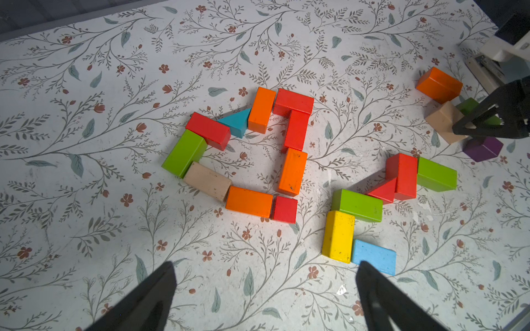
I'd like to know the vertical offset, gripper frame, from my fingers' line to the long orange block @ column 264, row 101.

Up: 40 millimetres.

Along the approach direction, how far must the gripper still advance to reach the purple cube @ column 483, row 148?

Approx. 220 millimetres.

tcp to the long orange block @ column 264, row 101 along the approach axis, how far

Approx. 236 millimetres.

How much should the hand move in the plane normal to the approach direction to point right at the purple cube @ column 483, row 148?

Right: 358 millimetres and down: 27 millimetres.

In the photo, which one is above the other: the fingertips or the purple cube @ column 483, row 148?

The purple cube @ column 483, row 148.

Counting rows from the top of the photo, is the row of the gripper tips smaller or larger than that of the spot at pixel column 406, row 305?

Smaller.

